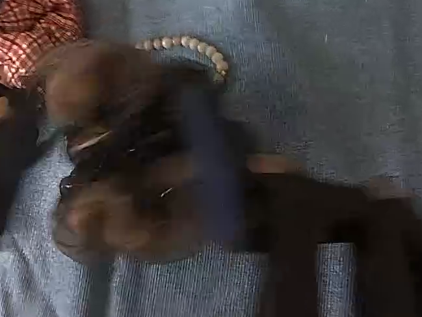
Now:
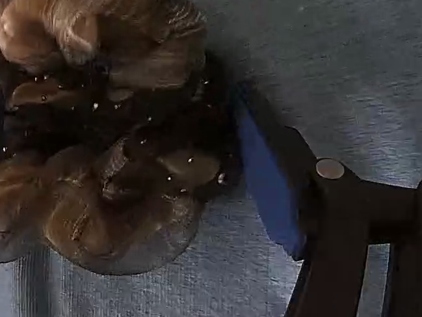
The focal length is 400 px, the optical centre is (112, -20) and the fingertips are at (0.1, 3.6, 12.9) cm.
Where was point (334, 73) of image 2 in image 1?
[347, 100]
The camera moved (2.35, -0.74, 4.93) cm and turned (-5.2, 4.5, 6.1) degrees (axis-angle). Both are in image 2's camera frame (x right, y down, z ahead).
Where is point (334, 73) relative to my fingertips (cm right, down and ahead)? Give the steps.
In image 1: (347, 100)
Lens distortion: too large to triangulate
Depth ≈ 11.2 cm
Right of the camera ≈ 7.2 cm
Down from the camera ≈ 3.0 cm
Offset = (right, down, depth) - fingertips = (7.2, 3.0, 11.2) - (0.1, 3.6, 12.9) = (7.1, -0.6, -1.7) cm
Between the fingers? no
